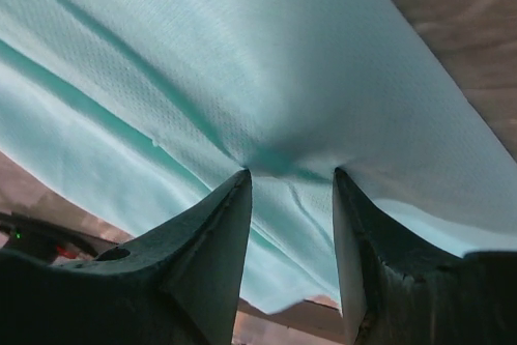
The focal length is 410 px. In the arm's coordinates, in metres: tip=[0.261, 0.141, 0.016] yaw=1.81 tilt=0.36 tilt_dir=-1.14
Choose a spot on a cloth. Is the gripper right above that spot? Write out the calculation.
Cloth: at (173, 37)
Where the gripper would land: (292, 177)
Error right in the image ≈ -0.035 m
Error up in the image ≈ 0.054 m
Image right, in the arm's axes = (cos(yaw), sin(yaw)) = (cos(1.81), sin(1.81)) = (-0.237, 0.972)
Image up, in the arm's axes = (-sin(yaw), cos(yaw)) = (-0.972, -0.237)
Move = error right × image right + error up × image up = -0.035 × (-0.237, 0.972) + 0.054 × (-0.972, -0.237) = (-0.044, -0.047) m
Goal = tip + move = (0.261, 0.141) + (-0.044, -0.047) = (0.217, 0.094) m
Distance to move = √((-0.044)² + (-0.047)²) = 0.064 m
Lined up (within 0.02 m)? 0.064 ≥ 0.02, so no
